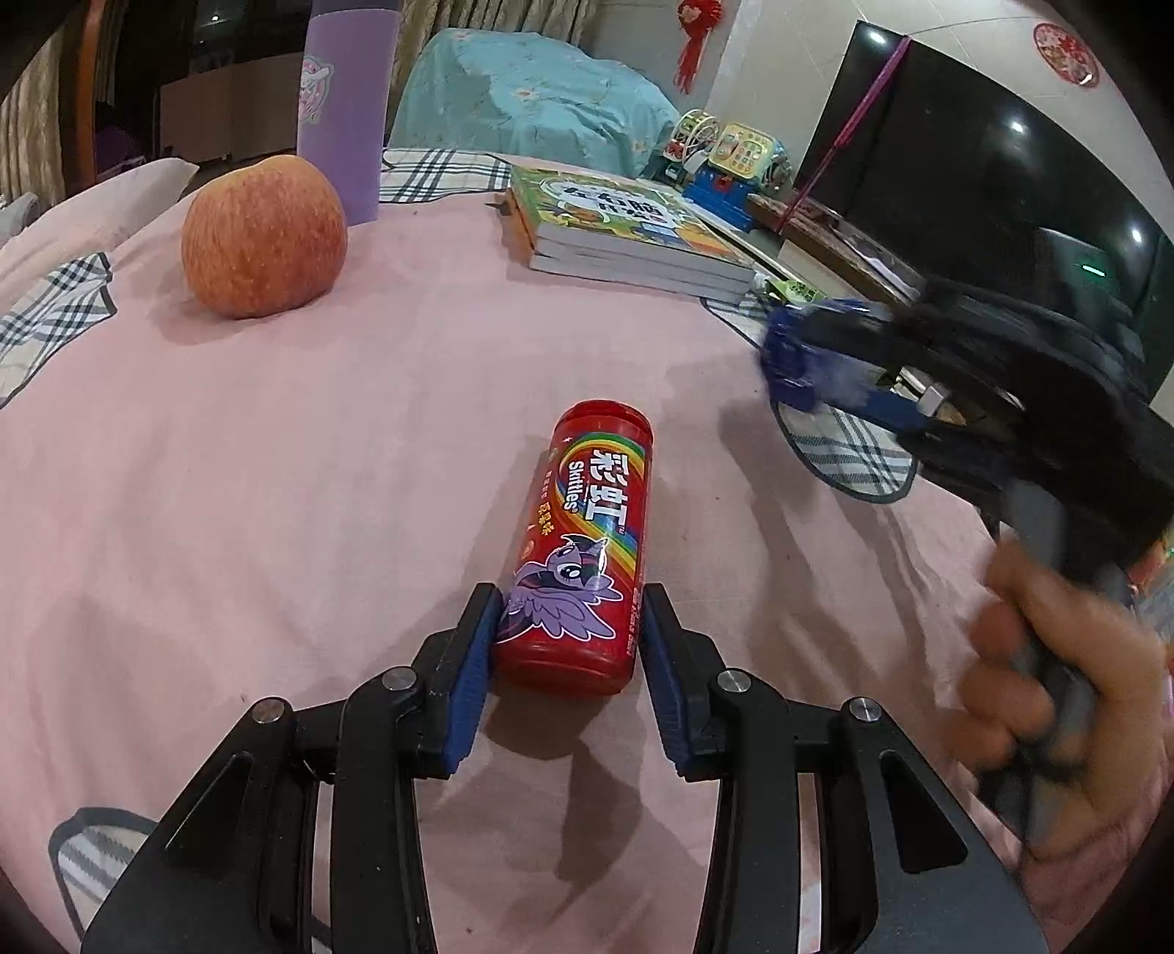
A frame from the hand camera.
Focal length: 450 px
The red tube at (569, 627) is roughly 3 cm across.
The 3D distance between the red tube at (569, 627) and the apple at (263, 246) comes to 20 cm.
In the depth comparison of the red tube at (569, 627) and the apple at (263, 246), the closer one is the red tube.
